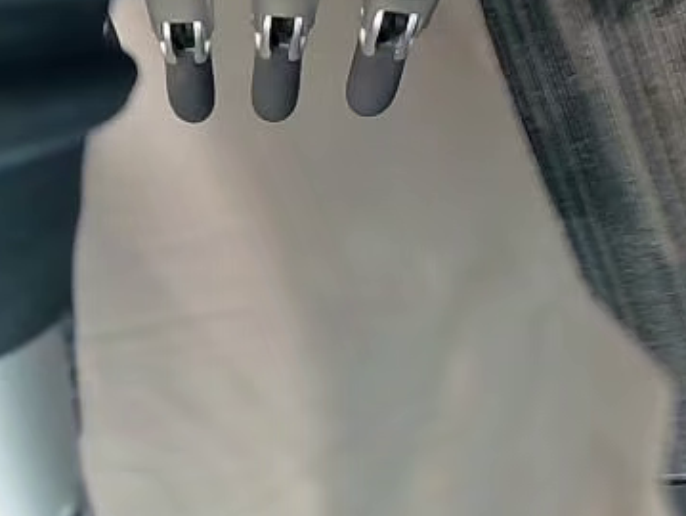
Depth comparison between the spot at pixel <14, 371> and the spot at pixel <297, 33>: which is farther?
I'd go with the spot at pixel <297, 33>.
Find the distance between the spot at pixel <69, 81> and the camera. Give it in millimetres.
45 mm, roughly.
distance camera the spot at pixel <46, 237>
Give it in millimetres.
About 53 mm.
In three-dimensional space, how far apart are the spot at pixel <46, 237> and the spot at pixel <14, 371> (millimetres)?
Approximately 14 mm.
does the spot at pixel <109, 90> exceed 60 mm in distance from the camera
No.
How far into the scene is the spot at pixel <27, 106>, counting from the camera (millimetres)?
Maybe 45 mm.
